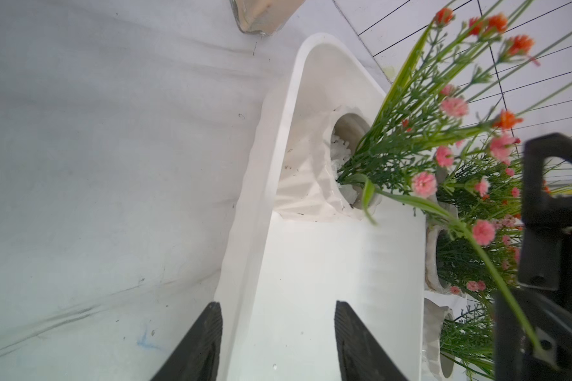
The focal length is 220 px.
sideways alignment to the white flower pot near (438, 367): 19cm to the right.
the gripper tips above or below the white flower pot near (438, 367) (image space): Above.
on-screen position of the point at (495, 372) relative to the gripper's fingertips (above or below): Below.
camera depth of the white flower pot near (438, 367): 25cm.
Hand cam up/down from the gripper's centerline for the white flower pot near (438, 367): Down.
